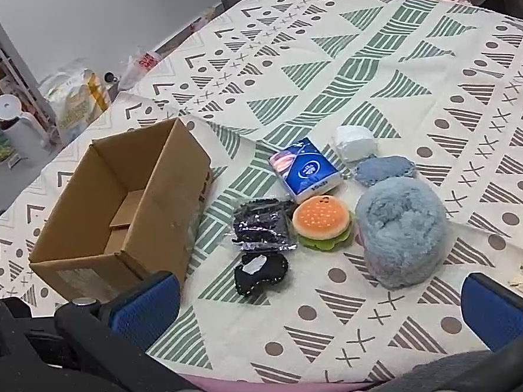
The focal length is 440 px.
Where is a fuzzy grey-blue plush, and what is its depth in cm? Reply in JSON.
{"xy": [399, 215], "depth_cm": 36.9}
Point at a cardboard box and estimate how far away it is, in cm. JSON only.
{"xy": [111, 209], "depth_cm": 54.3}
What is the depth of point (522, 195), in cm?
41.0
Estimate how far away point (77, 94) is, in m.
1.326
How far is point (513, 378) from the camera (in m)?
0.062
